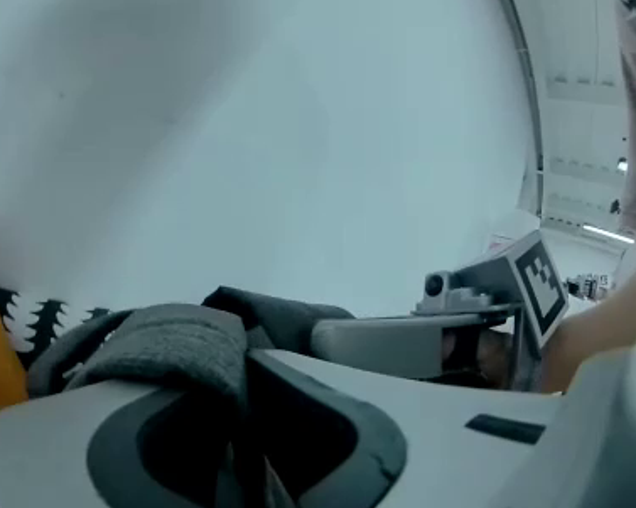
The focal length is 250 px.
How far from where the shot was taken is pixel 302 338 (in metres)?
0.149

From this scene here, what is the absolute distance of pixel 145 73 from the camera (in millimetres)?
232

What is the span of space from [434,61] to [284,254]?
0.779 m

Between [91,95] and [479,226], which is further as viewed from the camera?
[479,226]

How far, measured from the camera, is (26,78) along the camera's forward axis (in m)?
0.128

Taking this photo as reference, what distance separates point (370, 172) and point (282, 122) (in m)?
0.273

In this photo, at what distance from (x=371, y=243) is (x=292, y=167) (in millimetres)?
337

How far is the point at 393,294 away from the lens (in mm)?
890

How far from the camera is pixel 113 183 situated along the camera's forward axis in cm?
25.6

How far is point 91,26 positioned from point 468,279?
0.498 metres

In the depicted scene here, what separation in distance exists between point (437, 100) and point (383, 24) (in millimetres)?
339

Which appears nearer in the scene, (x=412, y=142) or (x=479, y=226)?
(x=412, y=142)

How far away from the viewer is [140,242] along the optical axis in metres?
0.309

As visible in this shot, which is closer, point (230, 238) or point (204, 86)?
point (204, 86)

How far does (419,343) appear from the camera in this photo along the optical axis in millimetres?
145

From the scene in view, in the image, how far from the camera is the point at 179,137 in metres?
0.296

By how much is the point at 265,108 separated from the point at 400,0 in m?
0.577

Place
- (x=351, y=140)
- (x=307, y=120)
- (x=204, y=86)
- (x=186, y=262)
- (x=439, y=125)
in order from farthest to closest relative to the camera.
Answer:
(x=439, y=125), (x=351, y=140), (x=307, y=120), (x=186, y=262), (x=204, y=86)

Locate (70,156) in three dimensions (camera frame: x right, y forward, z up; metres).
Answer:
(-0.304, 0.204, 0.117)

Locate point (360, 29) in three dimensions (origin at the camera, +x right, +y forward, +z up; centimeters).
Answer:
(12.5, 45.2, 48.6)

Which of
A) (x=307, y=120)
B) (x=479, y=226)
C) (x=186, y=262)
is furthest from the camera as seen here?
(x=479, y=226)

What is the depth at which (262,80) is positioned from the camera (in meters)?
0.350

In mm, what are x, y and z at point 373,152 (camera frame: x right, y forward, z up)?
(140, 589, 235)
